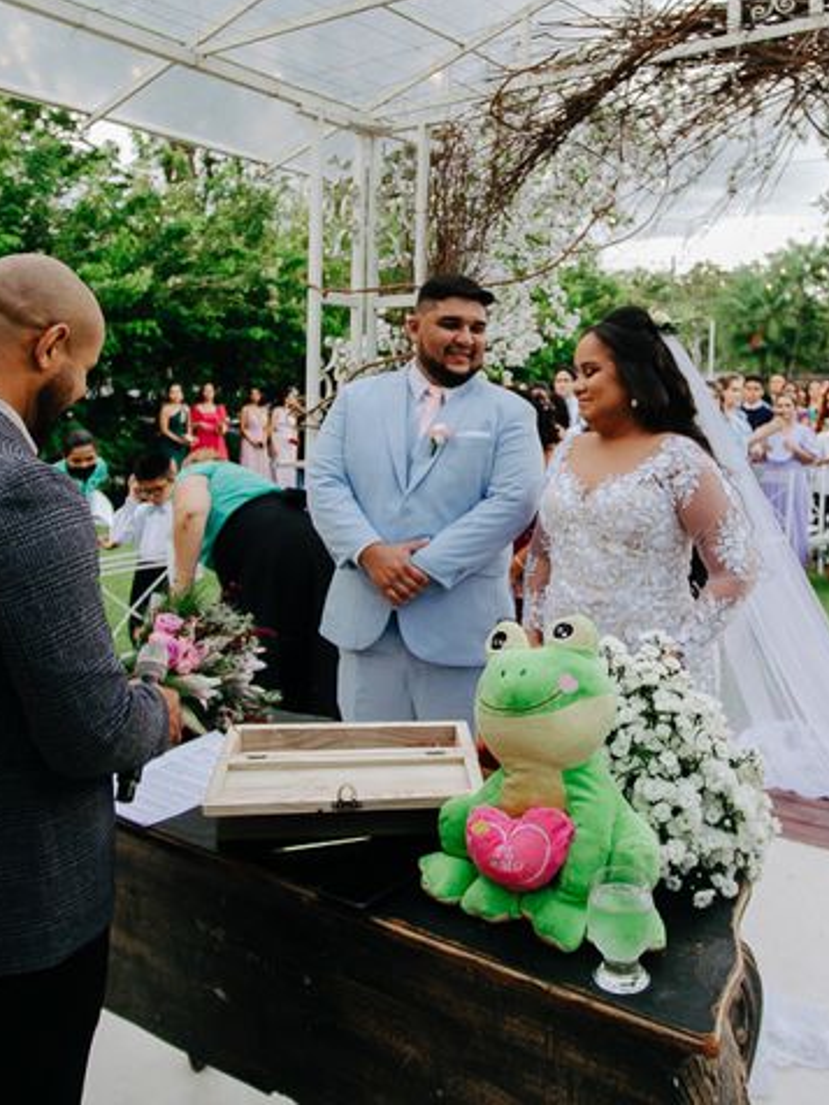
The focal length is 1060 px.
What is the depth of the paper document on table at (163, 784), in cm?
226.0
